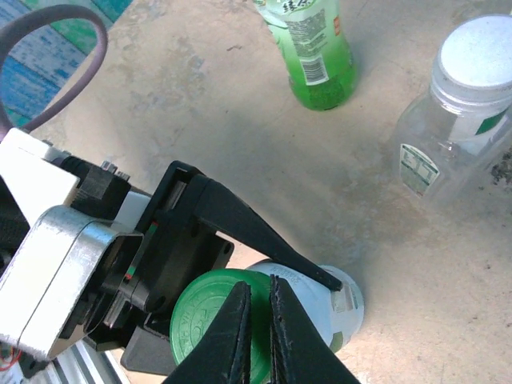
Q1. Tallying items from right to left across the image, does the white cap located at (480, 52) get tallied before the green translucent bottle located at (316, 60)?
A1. yes

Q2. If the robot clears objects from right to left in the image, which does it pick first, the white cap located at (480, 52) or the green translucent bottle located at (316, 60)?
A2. the white cap

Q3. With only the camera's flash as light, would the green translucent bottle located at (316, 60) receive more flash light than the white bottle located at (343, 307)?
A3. no

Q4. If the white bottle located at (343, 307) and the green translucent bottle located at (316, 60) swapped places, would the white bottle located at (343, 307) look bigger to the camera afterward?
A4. no

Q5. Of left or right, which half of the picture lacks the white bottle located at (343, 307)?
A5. left

